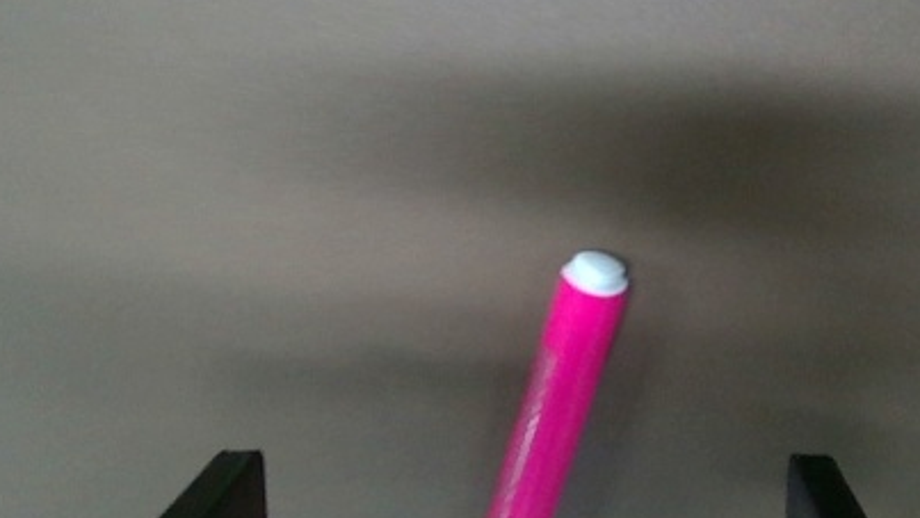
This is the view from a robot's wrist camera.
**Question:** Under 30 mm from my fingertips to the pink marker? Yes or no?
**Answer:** no

